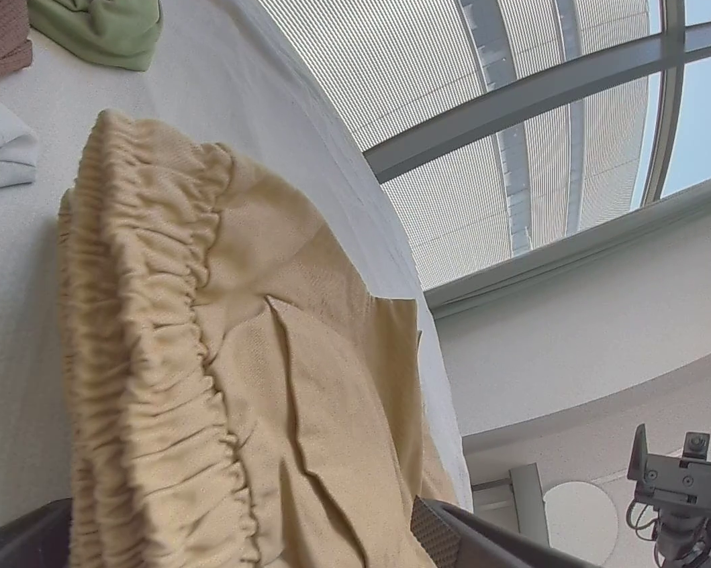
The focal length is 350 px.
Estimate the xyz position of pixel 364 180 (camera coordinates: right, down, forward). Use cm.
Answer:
(3.1, -26.8, 91.5)

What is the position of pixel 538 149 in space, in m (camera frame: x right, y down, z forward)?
(0.878, -0.628, 1.602)

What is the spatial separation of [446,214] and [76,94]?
71.81 inches

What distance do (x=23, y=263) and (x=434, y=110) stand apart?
162.7 cm

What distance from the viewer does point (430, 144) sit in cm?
146.3

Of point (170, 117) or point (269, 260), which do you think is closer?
point (269, 260)

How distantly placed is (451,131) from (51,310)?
159.3 centimetres

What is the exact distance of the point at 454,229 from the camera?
6.268 ft

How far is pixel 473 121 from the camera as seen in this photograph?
1419mm

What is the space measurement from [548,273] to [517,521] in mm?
1600

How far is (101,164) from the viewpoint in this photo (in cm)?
5.3

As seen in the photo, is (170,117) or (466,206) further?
(466,206)

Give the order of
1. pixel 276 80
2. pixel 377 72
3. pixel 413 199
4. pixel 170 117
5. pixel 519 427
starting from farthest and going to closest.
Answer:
pixel 519 427, pixel 413 199, pixel 377 72, pixel 276 80, pixel 170 117

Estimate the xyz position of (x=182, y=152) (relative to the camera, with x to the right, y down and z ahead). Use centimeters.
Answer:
(-3.5, -3.0, 6.7)

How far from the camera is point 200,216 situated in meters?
0.07

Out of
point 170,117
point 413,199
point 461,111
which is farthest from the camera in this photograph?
point 413,199

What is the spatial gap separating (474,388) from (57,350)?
7.087 feet

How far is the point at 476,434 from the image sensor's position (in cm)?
191.3

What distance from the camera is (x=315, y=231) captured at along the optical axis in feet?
0.50

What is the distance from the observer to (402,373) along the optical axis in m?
0.29

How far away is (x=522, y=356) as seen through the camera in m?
1.98

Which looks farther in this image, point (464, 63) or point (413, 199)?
point (413, 199)

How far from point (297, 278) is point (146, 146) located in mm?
97
